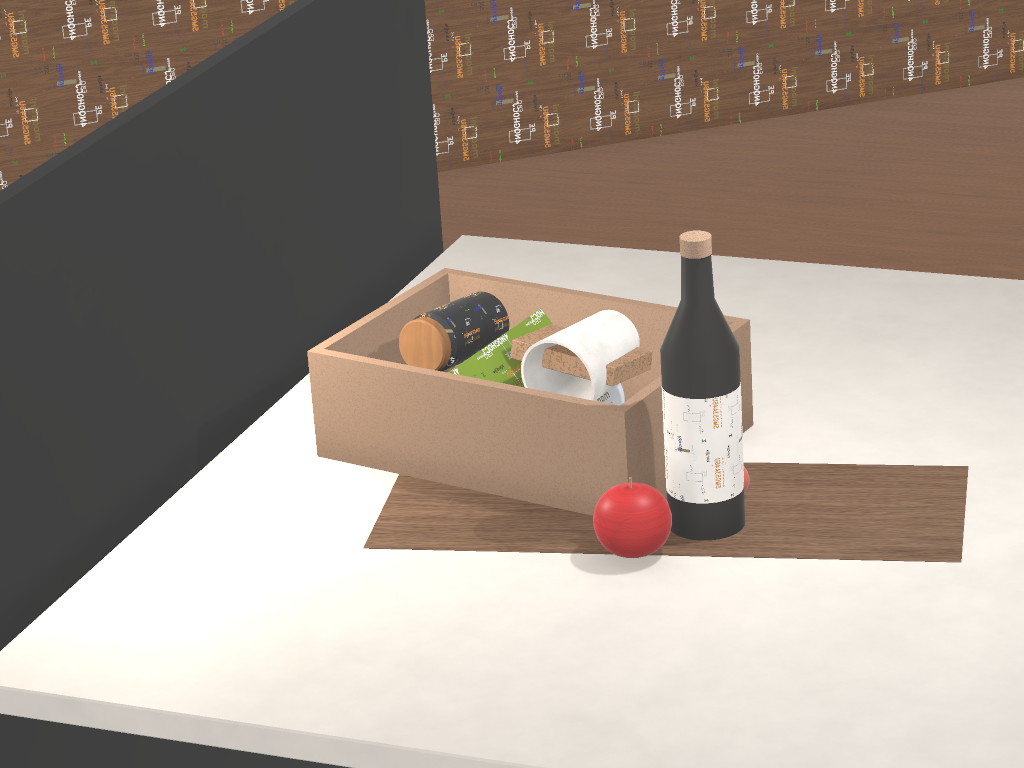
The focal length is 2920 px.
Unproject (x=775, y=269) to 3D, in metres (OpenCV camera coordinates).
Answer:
(0.315, -0.137, 3.486)

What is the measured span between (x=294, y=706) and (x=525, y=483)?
0.445 m

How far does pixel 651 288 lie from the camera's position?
11.331 feet

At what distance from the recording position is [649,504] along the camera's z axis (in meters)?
2.772

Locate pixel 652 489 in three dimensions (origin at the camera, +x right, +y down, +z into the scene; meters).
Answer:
(0.135, 0.101, 2.792)

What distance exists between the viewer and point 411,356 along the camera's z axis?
3.060 metres

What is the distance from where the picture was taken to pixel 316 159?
332.2 centimetres

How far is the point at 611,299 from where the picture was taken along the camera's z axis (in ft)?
10.179

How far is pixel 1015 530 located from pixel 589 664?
1.547 ft

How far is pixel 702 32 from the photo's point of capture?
6159 millimetres

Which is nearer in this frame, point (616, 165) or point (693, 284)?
point (693, 284)

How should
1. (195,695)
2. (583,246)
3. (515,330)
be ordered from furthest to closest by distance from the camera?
(583,246) → (515,330) → (195,695)

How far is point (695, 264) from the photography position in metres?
2.743

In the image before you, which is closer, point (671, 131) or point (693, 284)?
point (693, 284)

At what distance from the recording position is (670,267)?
3.513m

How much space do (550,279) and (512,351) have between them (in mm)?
504

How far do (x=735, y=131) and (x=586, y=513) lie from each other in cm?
340.4

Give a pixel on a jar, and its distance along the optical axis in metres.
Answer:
(453, 331), 3.048 metres

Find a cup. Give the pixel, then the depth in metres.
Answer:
(591, 348), 2.941 metres
